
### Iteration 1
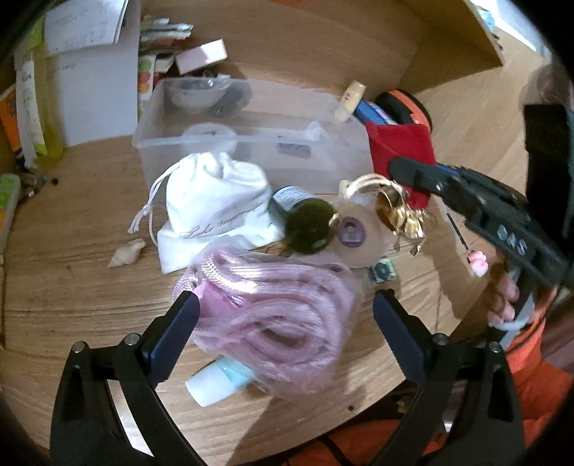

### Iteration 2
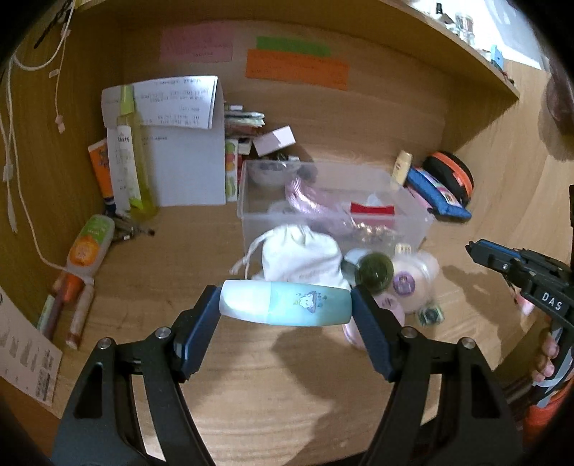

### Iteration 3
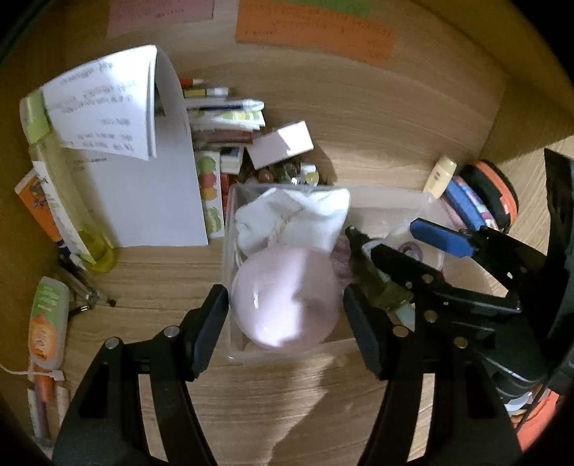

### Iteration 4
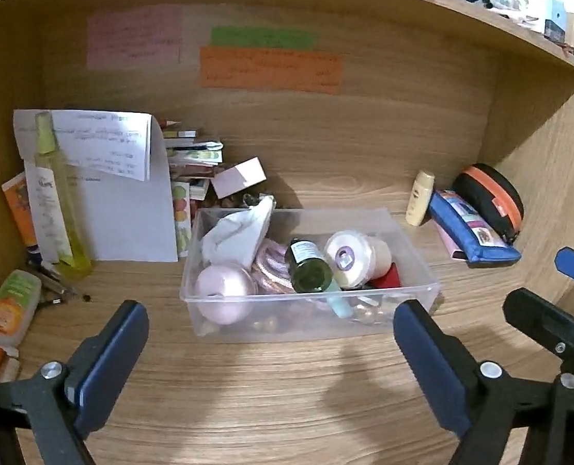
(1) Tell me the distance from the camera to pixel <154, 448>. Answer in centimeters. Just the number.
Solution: 20.3
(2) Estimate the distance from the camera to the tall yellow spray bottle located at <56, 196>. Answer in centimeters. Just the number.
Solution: 29.1
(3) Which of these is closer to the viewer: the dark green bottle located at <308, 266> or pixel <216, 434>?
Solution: pixel <216, 434>
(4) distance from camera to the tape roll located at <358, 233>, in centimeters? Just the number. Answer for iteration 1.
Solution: 18.6
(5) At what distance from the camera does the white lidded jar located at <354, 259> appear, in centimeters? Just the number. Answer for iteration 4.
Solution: 34.5
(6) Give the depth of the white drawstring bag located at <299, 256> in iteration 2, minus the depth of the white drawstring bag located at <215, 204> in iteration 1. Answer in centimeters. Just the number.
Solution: 6.1
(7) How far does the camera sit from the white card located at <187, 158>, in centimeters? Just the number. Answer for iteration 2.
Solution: 30.7
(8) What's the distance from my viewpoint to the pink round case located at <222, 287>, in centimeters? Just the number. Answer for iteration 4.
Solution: 28.9
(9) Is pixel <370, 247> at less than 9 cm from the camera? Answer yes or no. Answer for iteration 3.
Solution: No
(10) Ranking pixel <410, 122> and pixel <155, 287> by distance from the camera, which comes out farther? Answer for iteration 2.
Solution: pixel <410, 122>
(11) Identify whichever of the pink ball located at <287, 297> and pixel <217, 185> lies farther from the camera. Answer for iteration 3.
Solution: pixel <217, 185>
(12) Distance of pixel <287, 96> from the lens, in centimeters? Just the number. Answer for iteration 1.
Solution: 28.2
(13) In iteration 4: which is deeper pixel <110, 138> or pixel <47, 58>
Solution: pixel <47, 58>
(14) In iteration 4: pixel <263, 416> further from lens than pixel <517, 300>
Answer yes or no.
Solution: Yes
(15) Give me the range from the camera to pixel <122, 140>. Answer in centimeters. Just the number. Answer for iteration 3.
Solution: 10.1
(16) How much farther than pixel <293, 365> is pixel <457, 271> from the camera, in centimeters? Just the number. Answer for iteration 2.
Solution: 11.5
